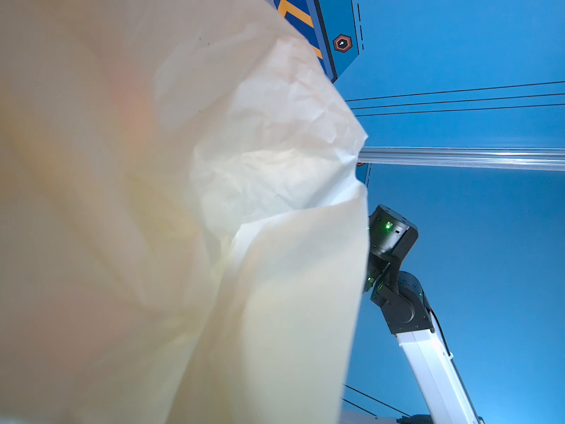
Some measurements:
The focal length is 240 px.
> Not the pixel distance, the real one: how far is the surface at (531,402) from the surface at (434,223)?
45.7 cm
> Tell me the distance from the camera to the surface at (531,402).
61.1 cm
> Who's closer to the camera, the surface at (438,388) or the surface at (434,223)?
the surface at (438,388)
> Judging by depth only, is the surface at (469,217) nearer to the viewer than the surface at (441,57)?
nope
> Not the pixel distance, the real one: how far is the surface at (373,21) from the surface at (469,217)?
62.0 cm
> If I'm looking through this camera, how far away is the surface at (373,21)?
50.3 cm
